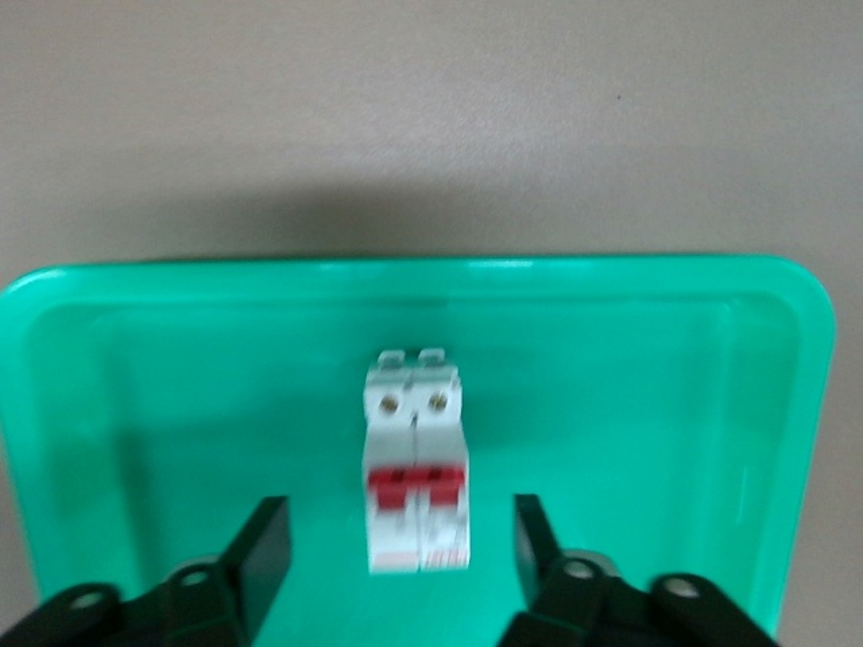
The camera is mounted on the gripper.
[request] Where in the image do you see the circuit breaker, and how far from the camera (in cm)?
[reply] (417,461), 17.4 centimetres
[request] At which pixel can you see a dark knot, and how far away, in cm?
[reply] Not found
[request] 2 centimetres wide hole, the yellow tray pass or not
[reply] Not in this picture
